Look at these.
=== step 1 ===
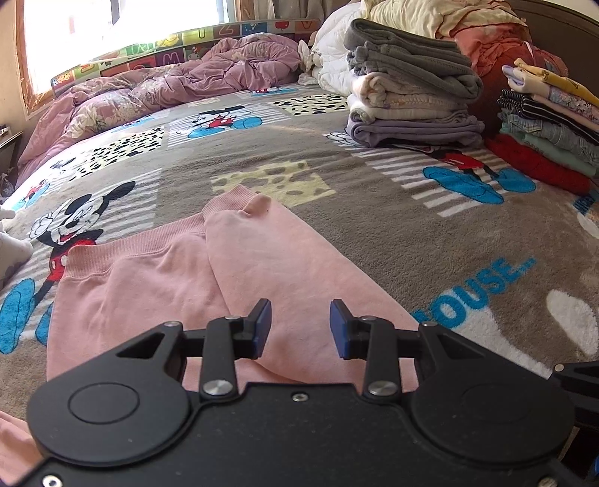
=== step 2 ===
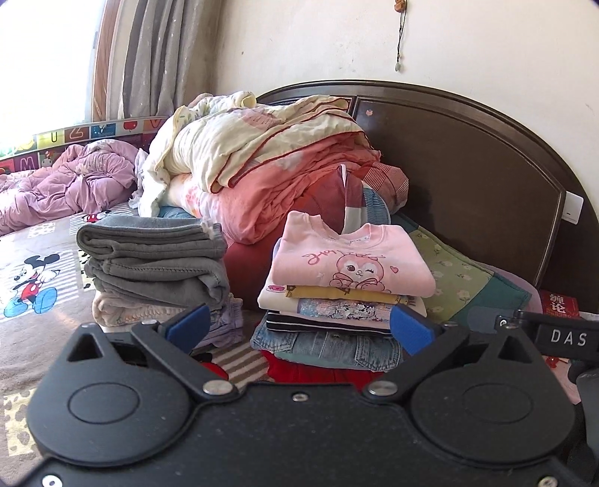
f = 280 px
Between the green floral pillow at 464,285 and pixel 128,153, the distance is 60.3 in.
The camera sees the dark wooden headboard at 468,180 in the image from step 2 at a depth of 27.4 in.
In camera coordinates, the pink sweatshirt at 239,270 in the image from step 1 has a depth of 8.3 in.
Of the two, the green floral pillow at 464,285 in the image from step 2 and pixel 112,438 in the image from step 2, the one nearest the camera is pixel 112,438 in the image from step 2.
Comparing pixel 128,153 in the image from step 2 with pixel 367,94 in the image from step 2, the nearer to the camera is pixel 367,94 in the image from step 2.
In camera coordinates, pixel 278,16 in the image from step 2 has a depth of 43.9 in.
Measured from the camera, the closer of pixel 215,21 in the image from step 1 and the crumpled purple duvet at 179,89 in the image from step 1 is the crumpled purple duvet at 179,89 in the image from step 1.
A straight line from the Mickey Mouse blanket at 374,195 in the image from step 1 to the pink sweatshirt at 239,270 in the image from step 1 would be 7.8 in long.
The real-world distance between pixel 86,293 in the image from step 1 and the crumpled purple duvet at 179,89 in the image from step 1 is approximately 48.8 in.
